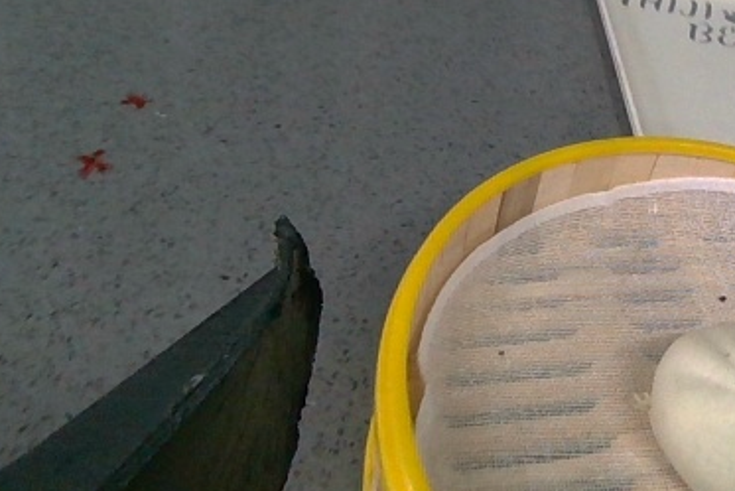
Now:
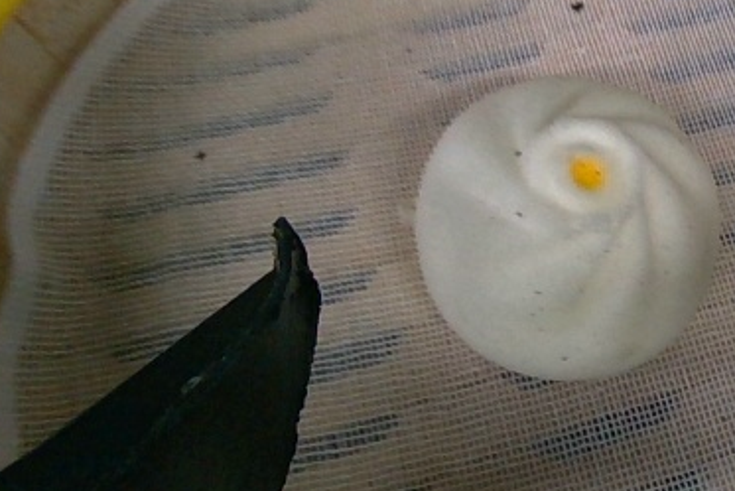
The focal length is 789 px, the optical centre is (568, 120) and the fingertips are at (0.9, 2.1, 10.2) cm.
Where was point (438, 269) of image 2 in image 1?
[672, 428]
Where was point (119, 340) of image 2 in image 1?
[460, 455]
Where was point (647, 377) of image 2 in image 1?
out of view
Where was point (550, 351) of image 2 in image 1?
out of view
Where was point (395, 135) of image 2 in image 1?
[619, 358]
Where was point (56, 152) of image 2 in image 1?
[432, 334]
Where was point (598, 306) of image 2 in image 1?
out of view
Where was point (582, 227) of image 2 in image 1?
out of view
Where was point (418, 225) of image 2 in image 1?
[653, 405]
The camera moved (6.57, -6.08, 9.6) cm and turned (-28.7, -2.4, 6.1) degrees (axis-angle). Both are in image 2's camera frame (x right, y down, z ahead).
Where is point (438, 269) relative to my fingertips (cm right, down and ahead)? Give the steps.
In image 1: (672, 428)
Lens distortion: small
Without the rotation = (672, 428) rotated by (28.7, 2.4, -6.1) degrees = (709, 5)
Parallax in x = 709 − 438 = 271 px
Pixels from centre = 709 − 568 = 141 px
Depth = (focal length × move right − pixels from centre × move ahead) / parallax = (789 × 6.57 − 141 × 9.6) / 271 = (5183.73 − 1353.6) / 271 = 3830.13 / 271 = 14.1 cm
Right of the camera = (x − centre x) × depth / focal length = (438 − 568) × 14.1 / 789 = -2.3 cm
Down from the camera = (y − centre y) × depth / focal length = (269 − 120) × 14.1 / 789 = 2.7 cm
Offset = (right, down, depth) − fingertips = (-2.3, 2.7, 14.1) − (0.9, 2.1, 10.2) = (-3.2, 0.6, 3.9) cm
Between the fingers? no
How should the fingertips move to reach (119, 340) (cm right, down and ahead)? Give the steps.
In image 1: (460, 455)
Lens distortion: small
Without the rotation = (460, 455) rotated by (28.7, 2.4, -6.1) degrees = (514, 48)
Parallax in x = 514 − 119 = 395 px
Pixels from centre = 514 − 568 = -54 px
Depth = (focal length × move right − pixels from centre × move ahead) / parallax = (789 × 6.57 − (-54) × 9.6) / 395 = (5183.73 − (-518.4)) / 395 = 5702.13 / 395 = 14.4 cm
Right of the camera = (x − centre x) × depth / focal length = (119 − 568) × 14.4 / 789 = -8.2 cm
Down from the camera = (y − centre y) × depth / focal length = (340 − 120) × 14.4 / 789 = 4.0 cm
Offset = (right, down, depth) − fingertips = (-8.2, 4.0, 14.4) − (0.9, 2.1, 10.2) = (-9.1, 1.9, 4.2) cm
Between the fingers? no
